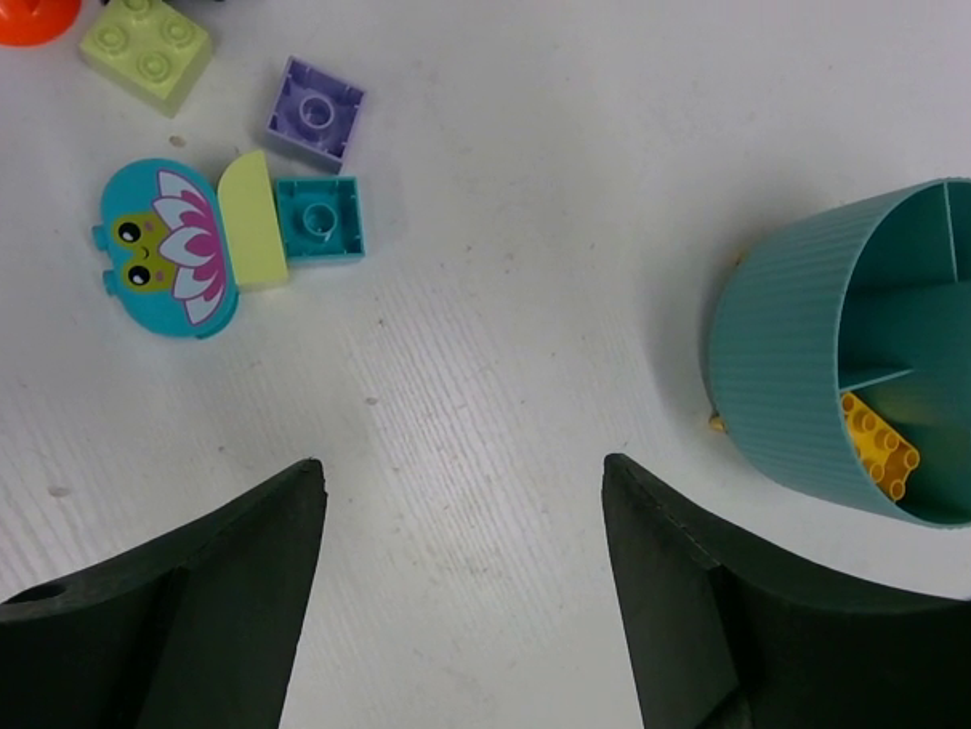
**Question:** Would a rightward sideways sweep of the gripper, in the camera's view, be the direction that could clip the purple brick at 316,108?
**Answer:** no

**Question:** If someone looks at a mirrored copy of this photo, which side, right or left, should they search for the purple brick at 316,108?
**Answer:** right

